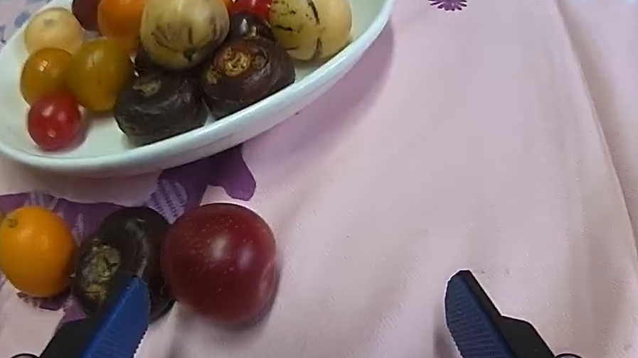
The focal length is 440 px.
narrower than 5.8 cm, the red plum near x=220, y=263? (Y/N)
Y.
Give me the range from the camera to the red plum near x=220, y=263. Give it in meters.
0.126 m.
